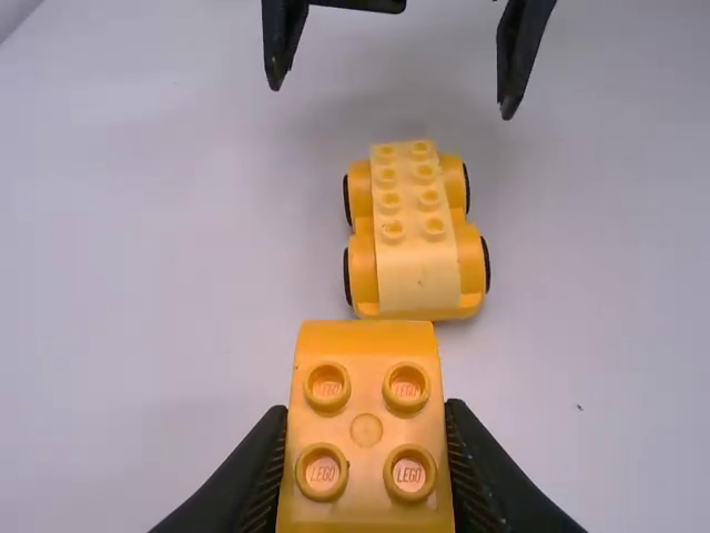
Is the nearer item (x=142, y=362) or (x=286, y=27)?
(x=286, y=27)

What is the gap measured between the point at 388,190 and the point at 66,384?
17.0cm

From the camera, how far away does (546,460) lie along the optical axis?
0.156 m

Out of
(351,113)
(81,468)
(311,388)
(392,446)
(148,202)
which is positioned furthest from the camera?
(351,113)

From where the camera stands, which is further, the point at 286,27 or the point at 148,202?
the point at 148,202

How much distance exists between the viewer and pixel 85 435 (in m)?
0.180

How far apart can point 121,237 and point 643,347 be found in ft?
0.877

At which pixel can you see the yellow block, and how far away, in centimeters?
(366, 426), 8.8 centimeters

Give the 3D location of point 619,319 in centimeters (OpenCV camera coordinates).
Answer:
(10.9, 2.1, 18.4)

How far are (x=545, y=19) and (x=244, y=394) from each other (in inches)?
7.59

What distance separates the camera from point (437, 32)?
1.115 ft

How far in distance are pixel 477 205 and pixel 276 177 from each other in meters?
0.119

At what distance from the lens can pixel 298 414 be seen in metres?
0.091

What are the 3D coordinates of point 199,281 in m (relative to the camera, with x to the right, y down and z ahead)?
(-0.084, 0.005, 0.221)

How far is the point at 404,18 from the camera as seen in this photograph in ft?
1.180

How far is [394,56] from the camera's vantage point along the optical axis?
1.071ft

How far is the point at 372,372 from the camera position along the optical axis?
9.5 centimetres

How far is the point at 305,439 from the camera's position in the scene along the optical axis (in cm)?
8.7
